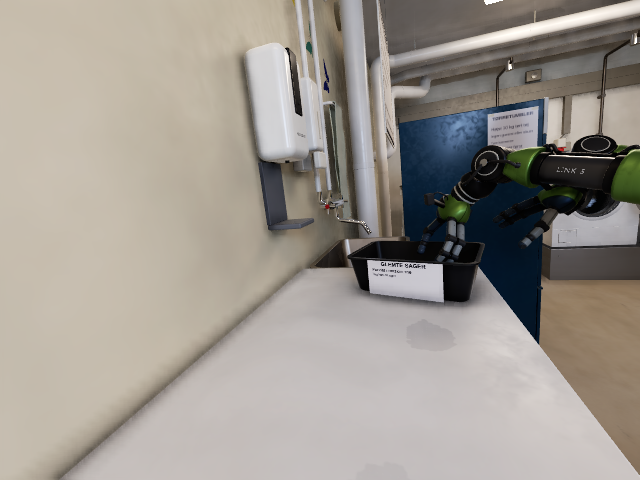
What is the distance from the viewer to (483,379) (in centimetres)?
37.7

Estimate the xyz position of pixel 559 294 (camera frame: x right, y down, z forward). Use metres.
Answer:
(1.966, 0.447, 2.290)

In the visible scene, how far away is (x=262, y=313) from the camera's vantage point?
0.663 m

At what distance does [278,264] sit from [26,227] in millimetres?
573

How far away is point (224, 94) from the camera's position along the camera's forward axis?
2.028 ft

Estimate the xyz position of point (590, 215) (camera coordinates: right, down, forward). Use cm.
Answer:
(235.0, -21.3, 242.3)

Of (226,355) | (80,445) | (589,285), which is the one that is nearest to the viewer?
(80,445)

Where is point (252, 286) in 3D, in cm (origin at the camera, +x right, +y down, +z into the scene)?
(-16.6, 11.5, 68.8)

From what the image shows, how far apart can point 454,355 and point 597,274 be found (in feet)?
9.938

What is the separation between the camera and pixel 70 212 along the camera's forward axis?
0.328m

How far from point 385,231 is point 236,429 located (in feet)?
9.027

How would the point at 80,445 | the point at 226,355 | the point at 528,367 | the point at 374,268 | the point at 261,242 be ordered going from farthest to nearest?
the point at 261,242 > the point at 374,268 > the point at 226,355 > the point at 528,367 > the point at 80,445

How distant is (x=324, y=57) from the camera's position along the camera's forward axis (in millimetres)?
1417

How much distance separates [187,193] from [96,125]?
16.3 centimetres

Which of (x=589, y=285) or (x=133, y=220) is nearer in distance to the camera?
(x=133, y=220)

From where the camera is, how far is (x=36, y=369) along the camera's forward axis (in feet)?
0.958

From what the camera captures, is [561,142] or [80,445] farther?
[561,142]

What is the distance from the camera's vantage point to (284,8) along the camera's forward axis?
960mm

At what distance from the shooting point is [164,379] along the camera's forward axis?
1.437 ft

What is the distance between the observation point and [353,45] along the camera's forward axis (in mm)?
1396

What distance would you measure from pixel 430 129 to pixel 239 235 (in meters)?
1.189

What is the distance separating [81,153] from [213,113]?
29.4 centimetres

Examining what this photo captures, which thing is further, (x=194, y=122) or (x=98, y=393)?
(x=194, y=122)
